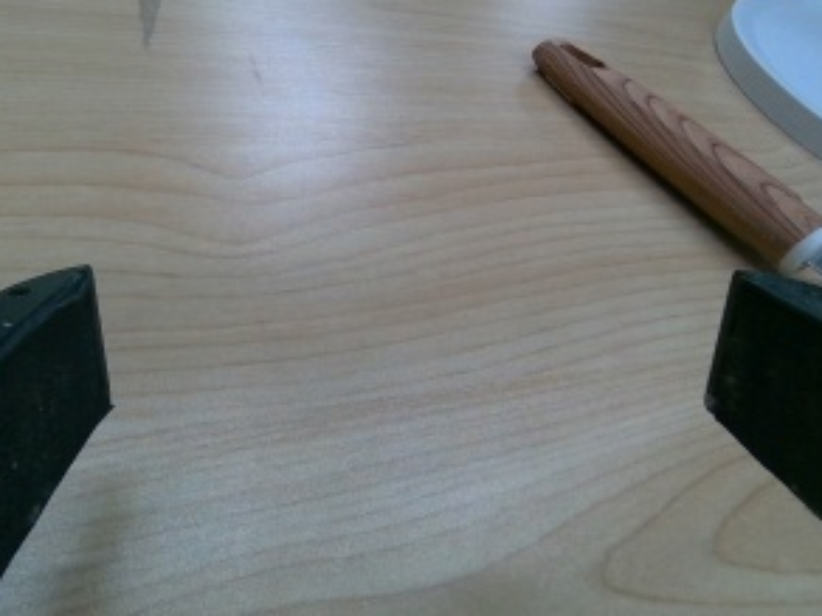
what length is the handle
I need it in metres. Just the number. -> 0.121
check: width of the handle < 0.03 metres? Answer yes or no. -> yes
